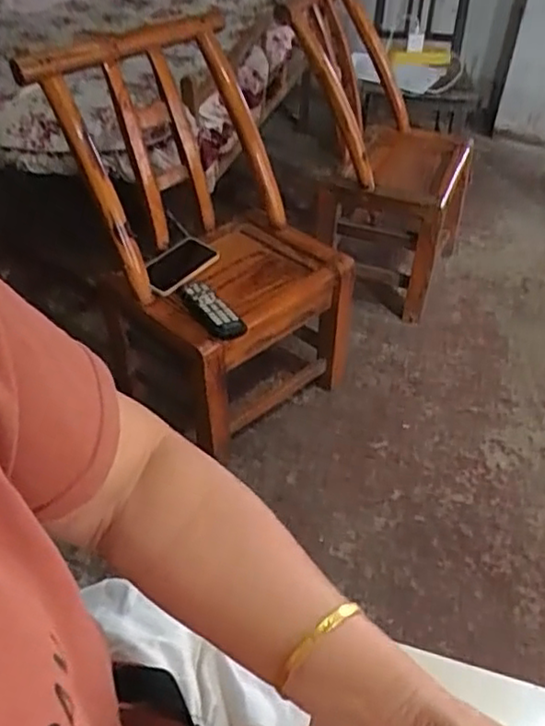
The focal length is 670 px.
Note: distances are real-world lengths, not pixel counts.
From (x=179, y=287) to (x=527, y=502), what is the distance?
783mm

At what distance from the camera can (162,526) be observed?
390 mm

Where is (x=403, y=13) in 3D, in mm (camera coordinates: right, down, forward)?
(379, -1010, 1933)

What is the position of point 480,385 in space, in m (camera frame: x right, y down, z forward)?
(0.476, 0.051, 1.521)

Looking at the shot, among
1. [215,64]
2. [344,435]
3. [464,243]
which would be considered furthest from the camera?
[464,243]

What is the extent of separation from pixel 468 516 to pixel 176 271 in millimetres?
744

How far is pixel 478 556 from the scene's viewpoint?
1.205 meters

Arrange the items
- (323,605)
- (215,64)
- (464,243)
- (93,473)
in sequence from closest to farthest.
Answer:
(93,473) → (323,605) → (215,64) → (464,243)

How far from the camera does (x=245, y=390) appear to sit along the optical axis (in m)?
1.482

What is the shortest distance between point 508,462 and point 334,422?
1.199 ft

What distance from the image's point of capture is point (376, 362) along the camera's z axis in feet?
5.120

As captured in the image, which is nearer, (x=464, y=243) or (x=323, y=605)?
(x=323, y=605)

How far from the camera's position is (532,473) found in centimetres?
133.8

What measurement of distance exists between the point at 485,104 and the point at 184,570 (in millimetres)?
2310

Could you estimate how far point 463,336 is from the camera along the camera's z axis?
1.635 m

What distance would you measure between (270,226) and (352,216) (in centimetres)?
29.3

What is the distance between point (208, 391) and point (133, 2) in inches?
58.71

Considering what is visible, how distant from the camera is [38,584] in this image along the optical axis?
0.290 m

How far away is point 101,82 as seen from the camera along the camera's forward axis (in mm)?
1457

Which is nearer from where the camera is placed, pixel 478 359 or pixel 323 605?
pixel 323 605

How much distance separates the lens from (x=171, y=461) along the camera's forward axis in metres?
0.404

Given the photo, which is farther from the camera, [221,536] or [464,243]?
[464,243]

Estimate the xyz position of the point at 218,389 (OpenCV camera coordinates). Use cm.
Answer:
(-9.7, 4.8, 119.6)
